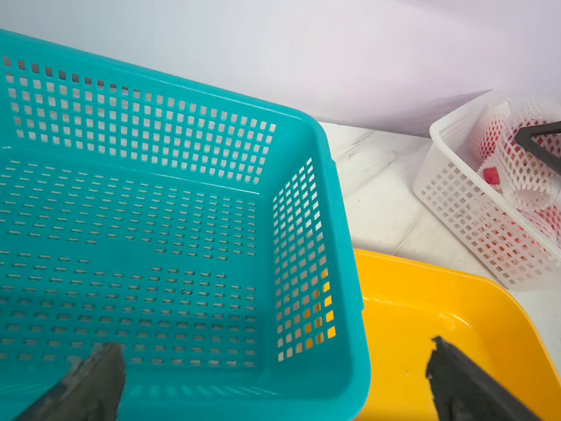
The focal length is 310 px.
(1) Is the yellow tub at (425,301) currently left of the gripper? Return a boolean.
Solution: False
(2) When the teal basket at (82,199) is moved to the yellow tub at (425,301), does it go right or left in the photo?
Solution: Right
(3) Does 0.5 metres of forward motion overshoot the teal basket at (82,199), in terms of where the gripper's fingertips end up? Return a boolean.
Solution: True
